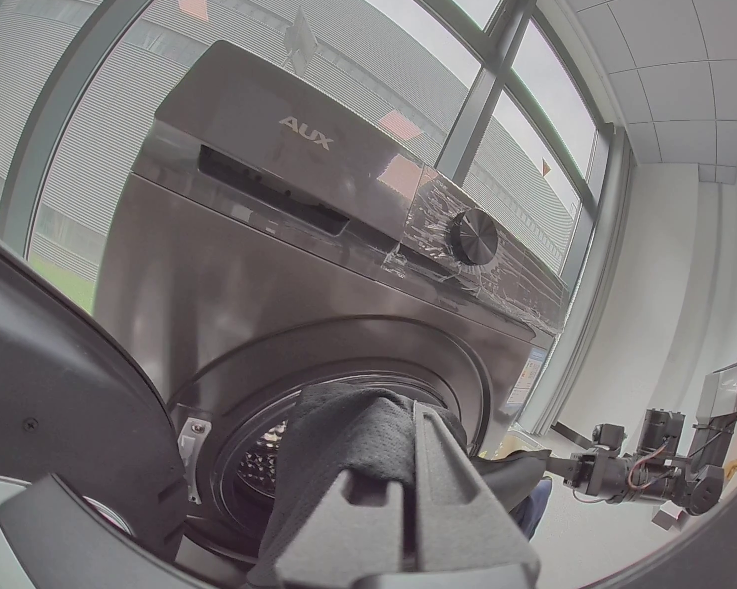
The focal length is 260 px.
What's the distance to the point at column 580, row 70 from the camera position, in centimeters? 114.3
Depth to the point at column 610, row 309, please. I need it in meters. 1.661
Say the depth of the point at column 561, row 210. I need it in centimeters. 149.1
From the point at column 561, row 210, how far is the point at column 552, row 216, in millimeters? 151
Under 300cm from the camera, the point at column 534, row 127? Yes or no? yes
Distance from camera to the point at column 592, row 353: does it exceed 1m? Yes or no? yes
